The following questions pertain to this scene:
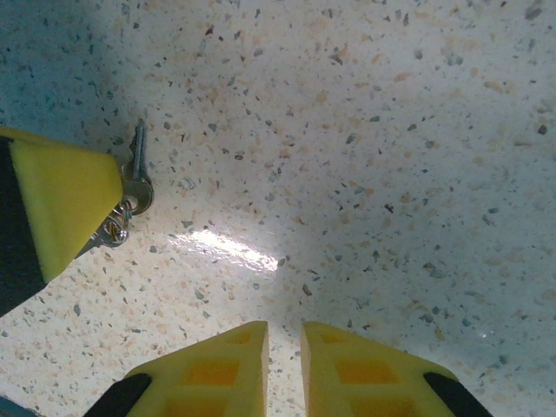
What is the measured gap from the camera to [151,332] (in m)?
0.129

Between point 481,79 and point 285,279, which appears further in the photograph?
point 285,279

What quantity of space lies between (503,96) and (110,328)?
0.153 metres

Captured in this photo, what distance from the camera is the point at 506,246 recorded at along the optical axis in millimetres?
89

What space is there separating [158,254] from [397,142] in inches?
3.45

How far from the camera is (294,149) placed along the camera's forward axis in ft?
0.330

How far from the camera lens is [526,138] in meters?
0.084

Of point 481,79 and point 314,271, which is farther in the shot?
point 314,271

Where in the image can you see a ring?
(117,228)

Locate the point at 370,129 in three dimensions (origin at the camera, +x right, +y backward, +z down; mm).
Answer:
(25, -94, -23)

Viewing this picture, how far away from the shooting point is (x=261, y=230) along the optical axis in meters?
0.108

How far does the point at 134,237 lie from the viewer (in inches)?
4.84

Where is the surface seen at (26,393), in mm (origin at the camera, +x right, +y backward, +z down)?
(-118, -157, 85)

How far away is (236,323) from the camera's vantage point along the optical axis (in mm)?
117

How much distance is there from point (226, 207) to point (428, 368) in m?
0.072

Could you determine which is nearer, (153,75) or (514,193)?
(514,193)

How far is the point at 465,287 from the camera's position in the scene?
0.094m
